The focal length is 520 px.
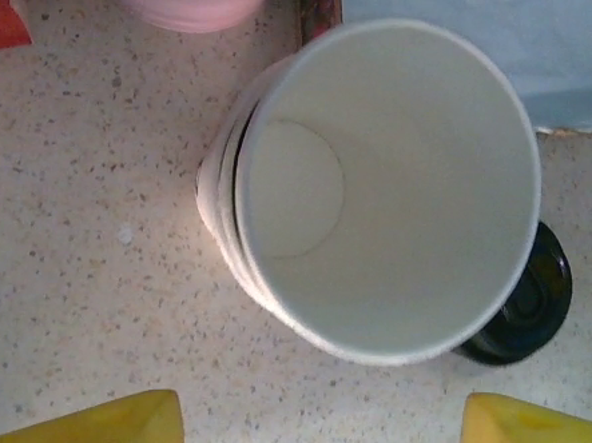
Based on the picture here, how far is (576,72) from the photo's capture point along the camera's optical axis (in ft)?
0.972

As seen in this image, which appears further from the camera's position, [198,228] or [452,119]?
[198,228]

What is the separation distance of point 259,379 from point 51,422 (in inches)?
8.06

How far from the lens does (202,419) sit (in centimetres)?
26.6

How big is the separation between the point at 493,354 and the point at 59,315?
0.221 m

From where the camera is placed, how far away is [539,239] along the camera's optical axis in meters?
0.278

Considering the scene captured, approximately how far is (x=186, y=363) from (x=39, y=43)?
0.163 m

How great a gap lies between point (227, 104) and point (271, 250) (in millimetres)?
76

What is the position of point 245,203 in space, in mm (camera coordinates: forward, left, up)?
(124, 12, 4)

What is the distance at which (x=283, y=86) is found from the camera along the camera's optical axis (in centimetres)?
11.9

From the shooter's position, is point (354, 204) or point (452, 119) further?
point (354, 204)

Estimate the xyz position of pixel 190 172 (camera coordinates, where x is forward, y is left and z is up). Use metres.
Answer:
(0.257, 0.051, 0.024)

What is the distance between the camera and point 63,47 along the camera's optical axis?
0.235m

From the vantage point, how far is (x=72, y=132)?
0.238m

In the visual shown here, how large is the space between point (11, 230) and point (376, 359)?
181 mm

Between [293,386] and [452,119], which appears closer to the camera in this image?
[452,119]

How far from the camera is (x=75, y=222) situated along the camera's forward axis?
24.1 cm

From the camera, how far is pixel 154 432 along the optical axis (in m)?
0.081

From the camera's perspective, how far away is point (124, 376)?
0.826ft

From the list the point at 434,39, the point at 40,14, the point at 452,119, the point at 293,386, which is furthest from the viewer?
the point at 293,386

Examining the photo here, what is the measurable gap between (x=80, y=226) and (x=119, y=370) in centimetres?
7.1

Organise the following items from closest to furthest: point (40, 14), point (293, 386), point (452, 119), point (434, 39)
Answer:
point (434, 39) < point (452, 119) < point (40, 14) < point (293, 386)

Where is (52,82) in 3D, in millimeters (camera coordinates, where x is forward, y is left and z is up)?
(234, 108, 62)
